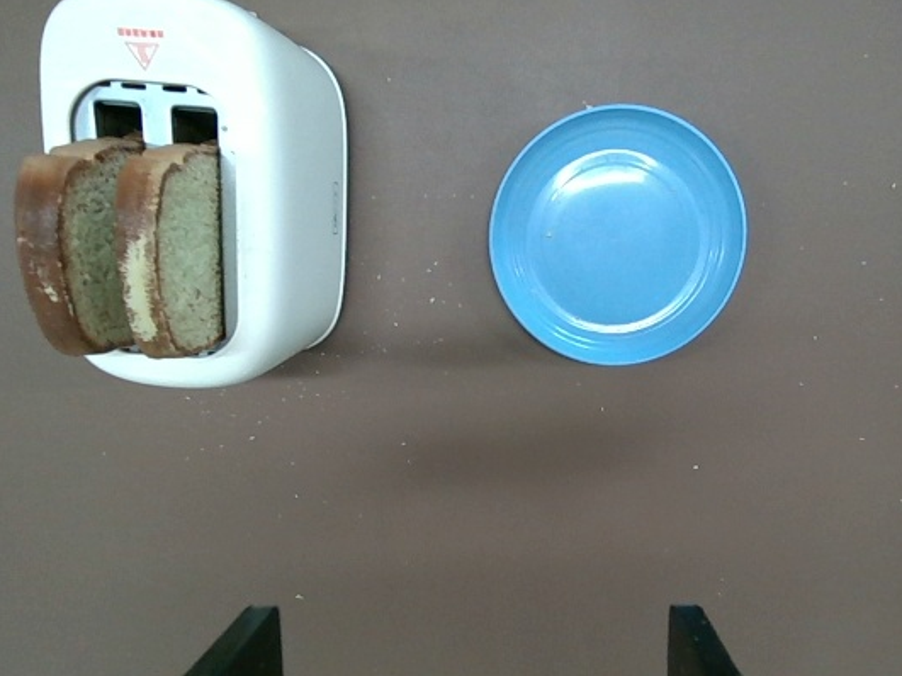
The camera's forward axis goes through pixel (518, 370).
Query: With the camera at the origin and axes x right, y down, z forward, what are the coordinates of the bread slice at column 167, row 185 in inches?
Result: (-6.5, -3.4, 12.0)
